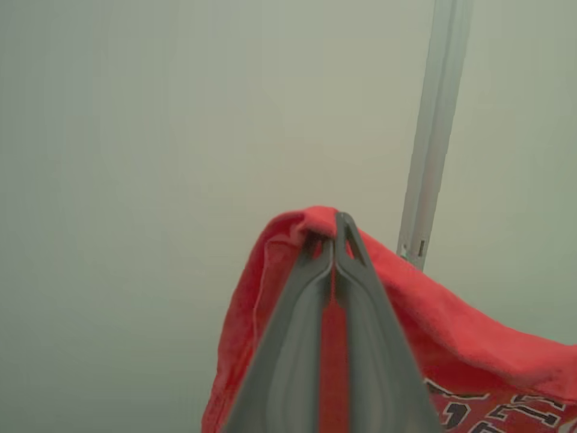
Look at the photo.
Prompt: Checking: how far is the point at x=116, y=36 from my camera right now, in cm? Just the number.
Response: 27.2

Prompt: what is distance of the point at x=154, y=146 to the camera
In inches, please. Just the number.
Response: 13.0

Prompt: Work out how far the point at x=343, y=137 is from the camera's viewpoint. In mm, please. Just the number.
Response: 358

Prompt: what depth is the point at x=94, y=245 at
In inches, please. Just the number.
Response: 14.5

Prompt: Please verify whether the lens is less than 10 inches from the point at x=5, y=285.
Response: nope

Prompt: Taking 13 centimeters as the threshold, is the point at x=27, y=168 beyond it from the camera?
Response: yep

